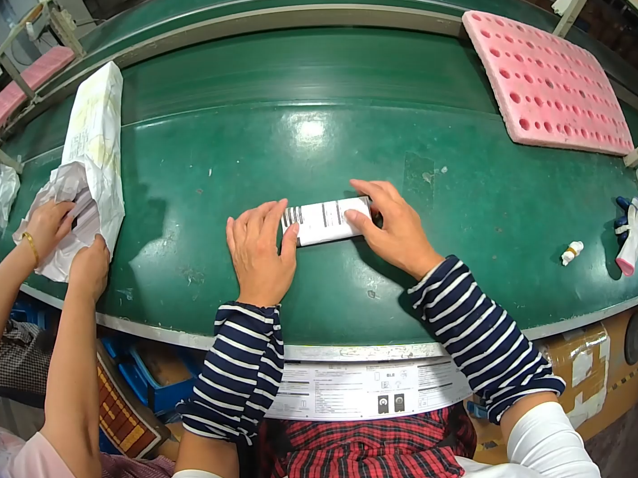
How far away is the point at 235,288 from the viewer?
368mm

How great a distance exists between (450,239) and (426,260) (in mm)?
95

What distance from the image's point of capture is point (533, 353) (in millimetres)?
224

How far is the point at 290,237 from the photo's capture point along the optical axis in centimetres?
35.4

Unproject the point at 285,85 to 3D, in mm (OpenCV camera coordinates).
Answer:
(-70, -291, 466)

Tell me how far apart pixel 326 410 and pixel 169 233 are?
1.178ft

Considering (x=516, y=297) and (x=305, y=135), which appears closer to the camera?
(x=516, y=297)

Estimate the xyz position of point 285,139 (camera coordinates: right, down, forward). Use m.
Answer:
(-0.057, -0.163, 0.430)

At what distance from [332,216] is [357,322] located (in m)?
0.143

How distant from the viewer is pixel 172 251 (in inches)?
15.21

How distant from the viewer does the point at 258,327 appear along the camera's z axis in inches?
11.85

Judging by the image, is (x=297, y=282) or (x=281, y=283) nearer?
(x=281, y=283)

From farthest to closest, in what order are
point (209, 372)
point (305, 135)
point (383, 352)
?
point (305, 135) → point (383, 352) → point (209, 372)

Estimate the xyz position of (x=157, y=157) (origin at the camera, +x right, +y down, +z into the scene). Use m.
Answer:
(-0.307, -0.149, 0.438)

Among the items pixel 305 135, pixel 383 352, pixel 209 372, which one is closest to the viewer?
pixel 209 372

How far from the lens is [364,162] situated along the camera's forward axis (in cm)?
40.9

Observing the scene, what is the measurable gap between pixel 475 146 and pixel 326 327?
15.24 inches

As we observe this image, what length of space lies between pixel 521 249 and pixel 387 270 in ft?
0.760

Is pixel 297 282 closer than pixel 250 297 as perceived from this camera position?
No

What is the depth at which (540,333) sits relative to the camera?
1.034 ft

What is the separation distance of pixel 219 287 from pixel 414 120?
41.3cm

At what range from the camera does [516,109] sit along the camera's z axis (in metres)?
0.382

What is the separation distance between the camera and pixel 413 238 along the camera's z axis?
12.02 inches
